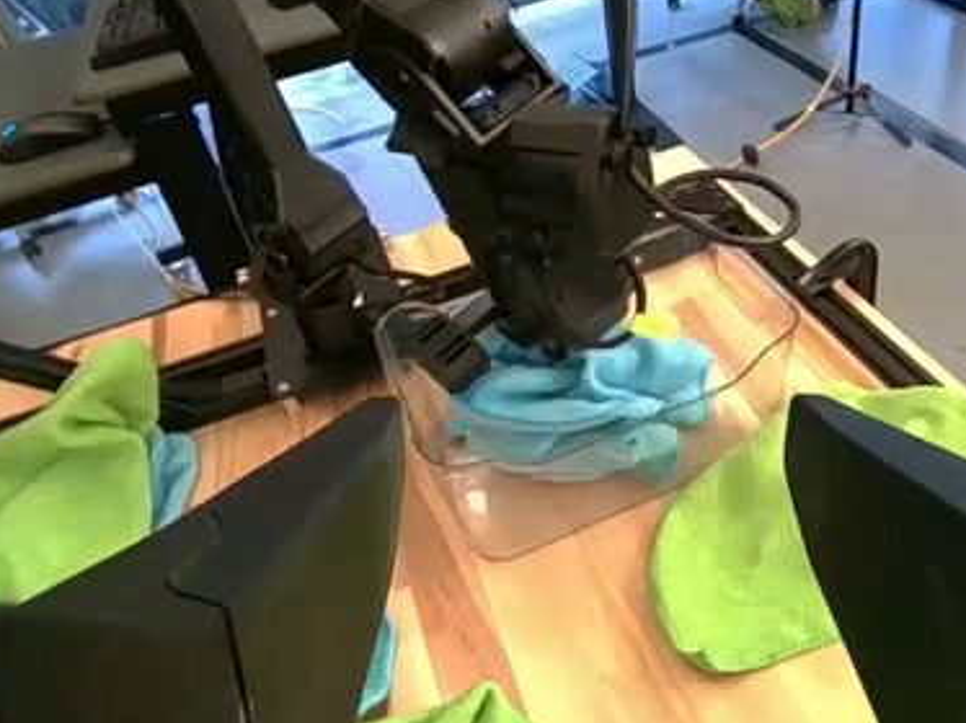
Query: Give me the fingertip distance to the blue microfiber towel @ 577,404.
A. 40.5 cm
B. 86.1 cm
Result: A
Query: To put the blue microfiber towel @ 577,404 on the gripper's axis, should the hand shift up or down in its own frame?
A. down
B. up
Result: A
